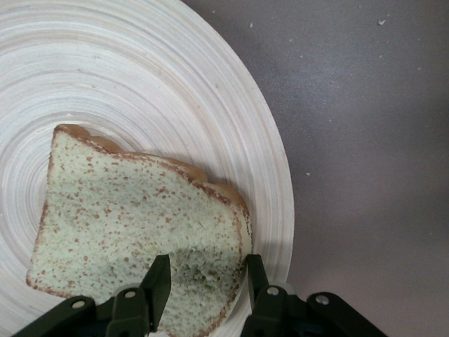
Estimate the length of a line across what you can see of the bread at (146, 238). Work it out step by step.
Real span ≈ 12.6 cm
Edges: (44, 203), (242, 271)
Apparent span = √((242 - 44)² + (271 - 203)²) = 209 px
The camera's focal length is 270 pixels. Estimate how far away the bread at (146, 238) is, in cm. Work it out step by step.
Depth = focal length × real span / apparent span = 270 × 12.6 / 209 = 16.3 cm
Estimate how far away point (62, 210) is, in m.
0.163
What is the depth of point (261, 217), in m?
0.162
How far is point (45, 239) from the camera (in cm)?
16.7
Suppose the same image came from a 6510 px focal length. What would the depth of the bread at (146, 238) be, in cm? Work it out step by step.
Depth = focal length × real span / apparent span = 6510 × 12.6 / 209 = 392.5 cm
